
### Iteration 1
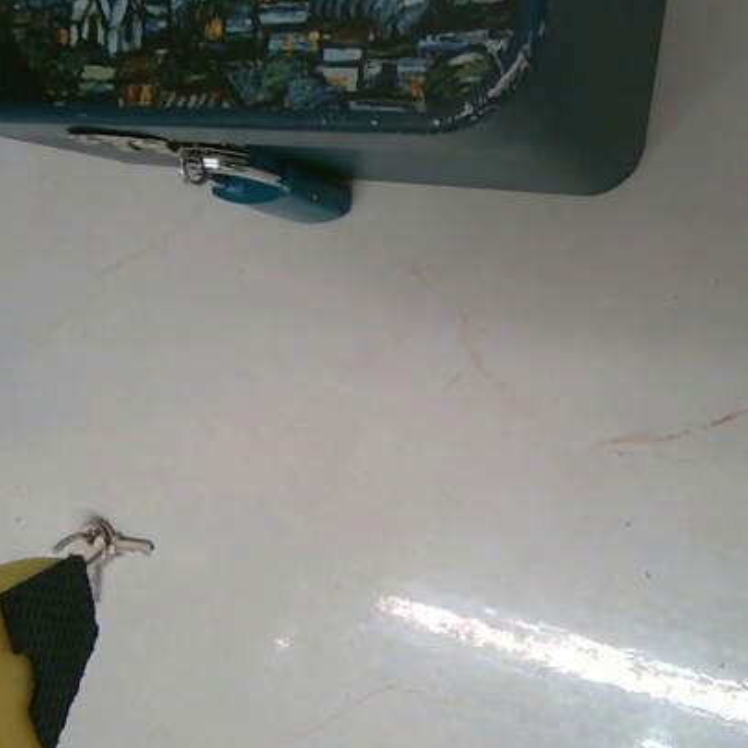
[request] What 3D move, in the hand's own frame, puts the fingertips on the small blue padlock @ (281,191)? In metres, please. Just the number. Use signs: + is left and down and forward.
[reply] (+0.036, -0.030, +0.087)

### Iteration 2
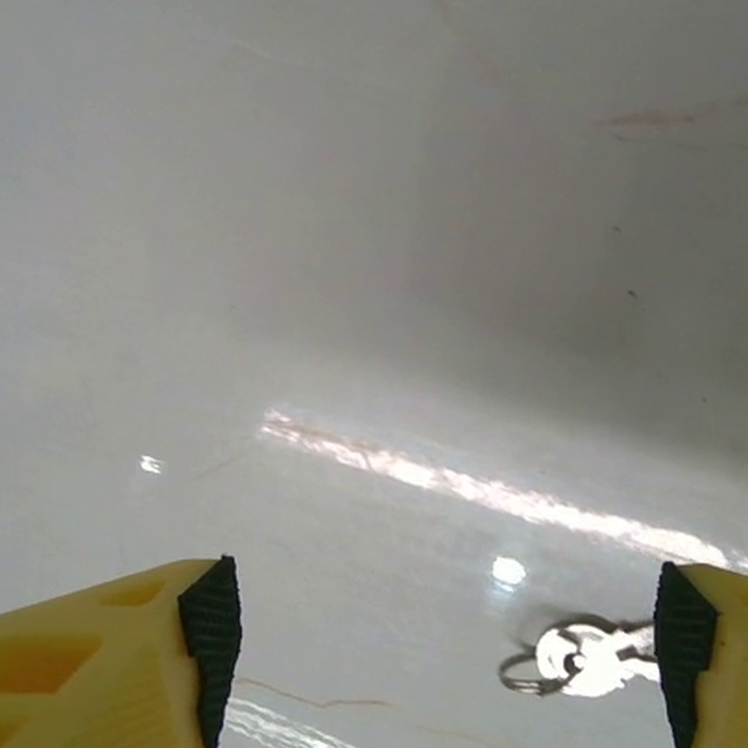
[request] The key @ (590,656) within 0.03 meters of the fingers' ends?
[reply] no

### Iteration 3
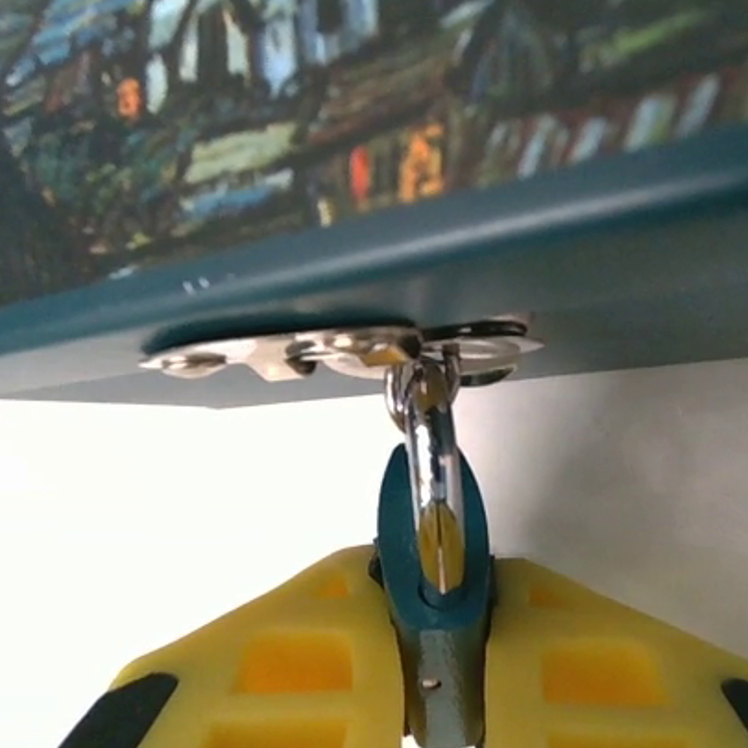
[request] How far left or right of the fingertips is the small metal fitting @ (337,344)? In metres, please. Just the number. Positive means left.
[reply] +0.010

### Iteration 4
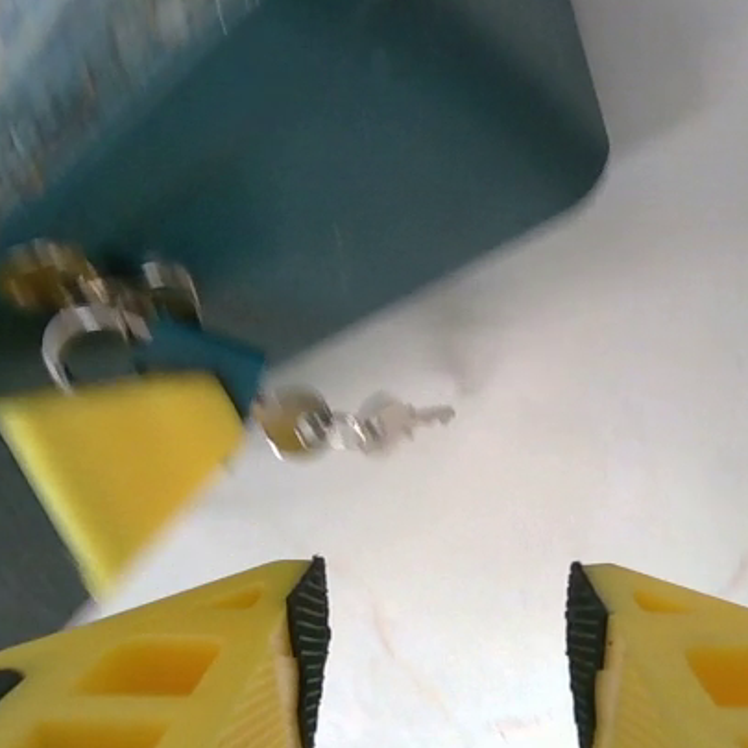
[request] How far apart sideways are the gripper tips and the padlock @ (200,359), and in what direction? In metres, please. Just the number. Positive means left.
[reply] +0.048
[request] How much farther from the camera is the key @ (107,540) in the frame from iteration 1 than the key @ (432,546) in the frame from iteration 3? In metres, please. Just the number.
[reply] 0.169
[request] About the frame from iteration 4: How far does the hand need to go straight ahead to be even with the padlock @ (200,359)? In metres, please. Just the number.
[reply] 0.055
